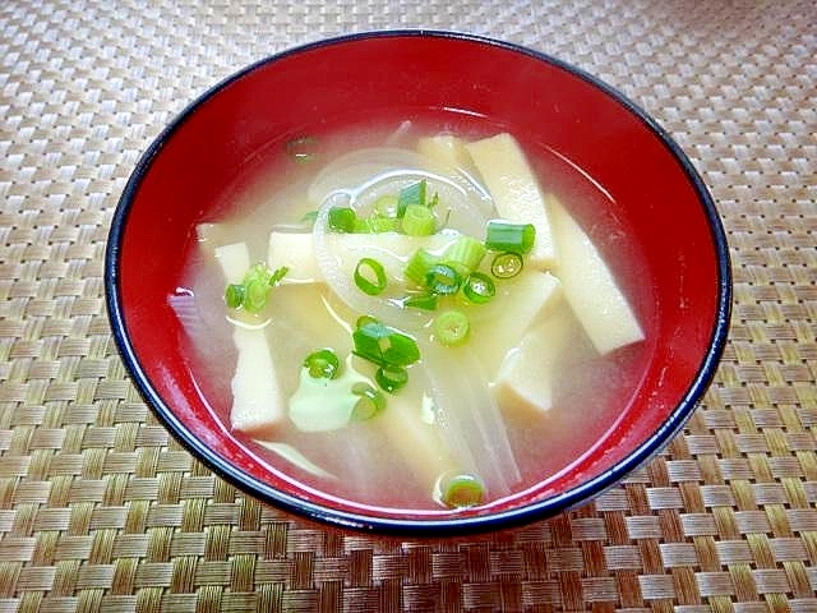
Could you estimate how far the scallion ring at (509, 236) is from the camera?
237 millimetres
Could you estimate how far the green onion slice at (384, 345) is from the camera?
225 millimetres
Could you estimate how far the miso soup is from the camera?
234 millimetres
Could you estimate how far the sliced onion at (470, 416) is from the camera?
224 millimetres
Could you estimate how far the spot at pixel (742, 406) is from the camera?
238 millimetres
Could you estimate how far the black bowl rim is from the camera?
182 millimetres
